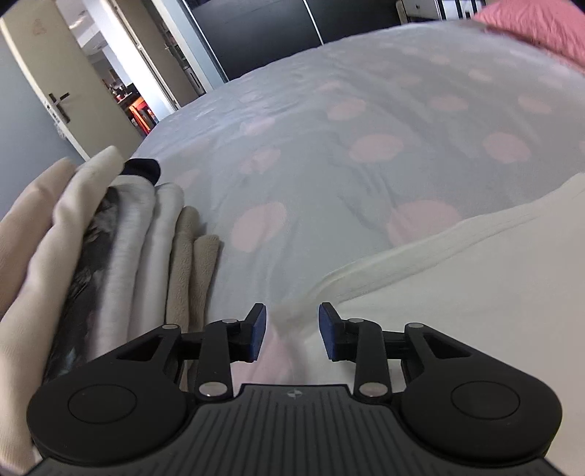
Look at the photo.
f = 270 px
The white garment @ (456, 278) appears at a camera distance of 7.4 in.
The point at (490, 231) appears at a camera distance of 7.8 in.
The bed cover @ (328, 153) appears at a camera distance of 14.1 in.
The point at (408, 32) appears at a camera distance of 29.7 in.
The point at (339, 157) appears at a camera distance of 13.6 in.
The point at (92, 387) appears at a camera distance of 1.9 in.
